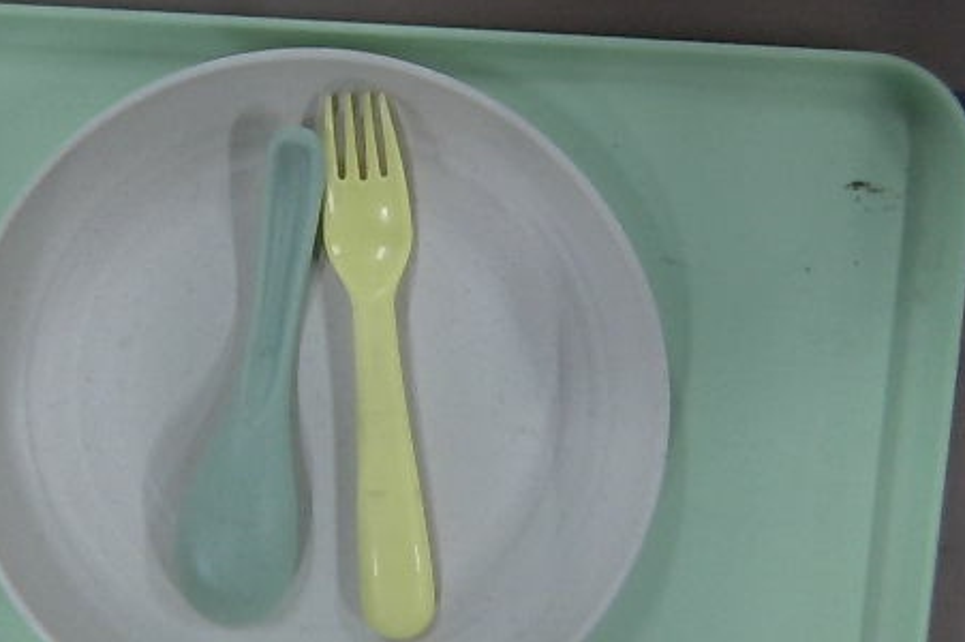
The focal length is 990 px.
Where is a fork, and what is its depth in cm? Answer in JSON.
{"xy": [366, 219], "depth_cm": 28.7}
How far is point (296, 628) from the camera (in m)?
0.306
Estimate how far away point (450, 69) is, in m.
0.292
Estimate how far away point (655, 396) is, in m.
0.284
